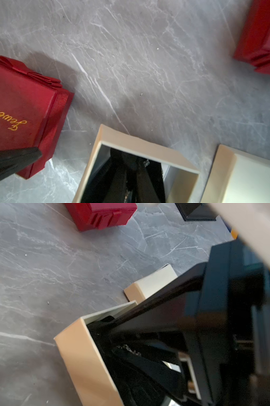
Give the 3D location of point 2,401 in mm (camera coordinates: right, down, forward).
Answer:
(-98, 68, 109)

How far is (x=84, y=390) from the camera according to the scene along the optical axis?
0.117 meters

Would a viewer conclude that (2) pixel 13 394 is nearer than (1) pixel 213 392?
No

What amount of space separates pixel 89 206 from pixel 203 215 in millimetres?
352

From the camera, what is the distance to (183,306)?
0.282ft

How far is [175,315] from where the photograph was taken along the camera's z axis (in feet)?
0.287

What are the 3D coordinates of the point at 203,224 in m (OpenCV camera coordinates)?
(0.150, -0.175, 0.497)

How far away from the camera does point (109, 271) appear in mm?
234

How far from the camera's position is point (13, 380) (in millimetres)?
119

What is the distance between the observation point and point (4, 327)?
12.8cm

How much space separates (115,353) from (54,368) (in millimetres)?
62

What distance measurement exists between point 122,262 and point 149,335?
0.583 feet

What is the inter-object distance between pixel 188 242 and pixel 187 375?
351 mm

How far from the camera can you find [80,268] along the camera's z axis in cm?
20.5

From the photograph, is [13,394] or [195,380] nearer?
[195,380]

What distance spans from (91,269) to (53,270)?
0.049 m

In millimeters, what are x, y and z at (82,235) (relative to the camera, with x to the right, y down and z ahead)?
(-68, -83, 227)

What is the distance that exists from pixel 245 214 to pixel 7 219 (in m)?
0.202

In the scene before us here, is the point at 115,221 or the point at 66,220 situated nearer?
the point at 66,220

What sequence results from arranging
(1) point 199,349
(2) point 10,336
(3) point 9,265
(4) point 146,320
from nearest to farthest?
(1) point 199,349 < (4) point 146,320 < (2) point 10,336 < (3) point 9,265

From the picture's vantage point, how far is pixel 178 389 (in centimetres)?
11.3

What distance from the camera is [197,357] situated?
0.081 metres

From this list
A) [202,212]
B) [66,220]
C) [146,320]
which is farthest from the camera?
[202,212]
